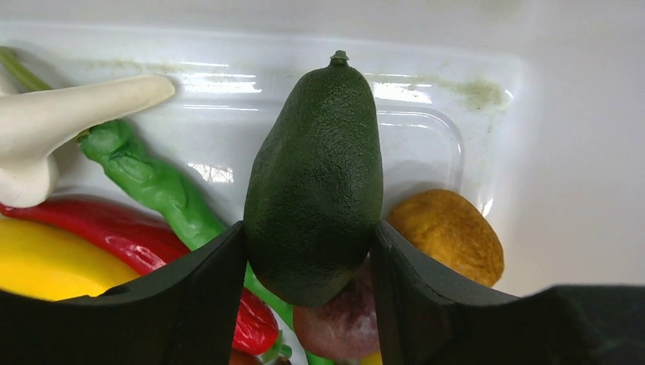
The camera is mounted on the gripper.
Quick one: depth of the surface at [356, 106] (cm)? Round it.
11 centimetres.
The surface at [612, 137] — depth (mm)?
197 millimetres.
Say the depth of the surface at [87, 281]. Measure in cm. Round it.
16 centimetres.
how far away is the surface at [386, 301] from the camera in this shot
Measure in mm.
108 millimetres.
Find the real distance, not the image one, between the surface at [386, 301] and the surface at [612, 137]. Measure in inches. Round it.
7 inches.
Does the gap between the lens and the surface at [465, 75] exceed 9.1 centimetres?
Yes.
